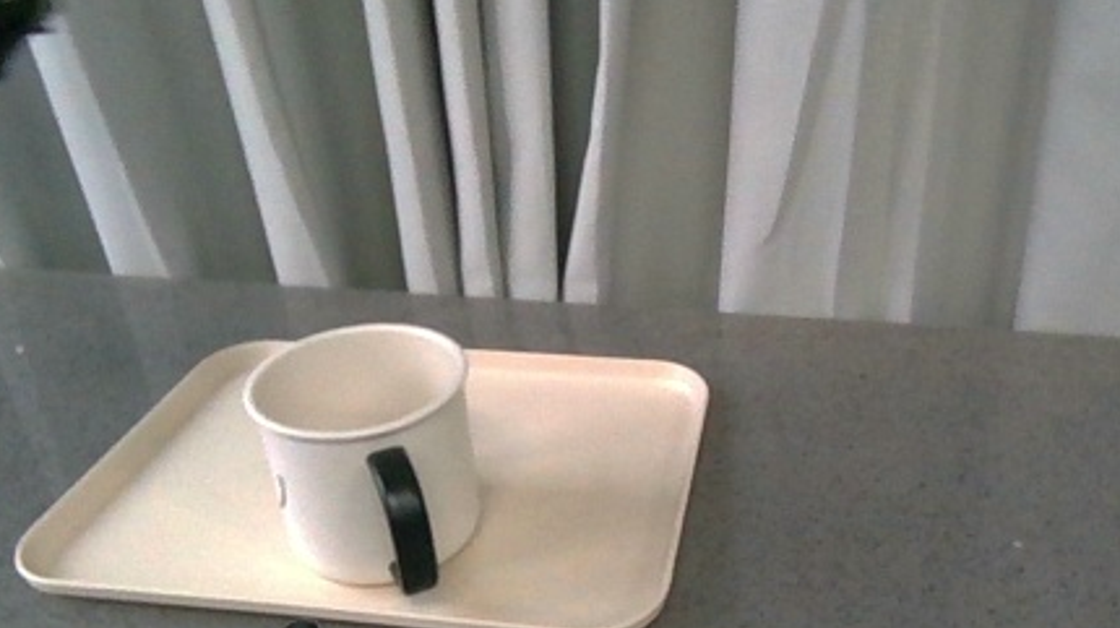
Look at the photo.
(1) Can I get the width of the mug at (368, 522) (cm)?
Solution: 8.4 cm, roughly.
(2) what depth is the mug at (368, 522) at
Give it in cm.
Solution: I'd estimate 43.9 cm.
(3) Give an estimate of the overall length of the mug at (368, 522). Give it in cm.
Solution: Roughly 12.1 cm at its longest.
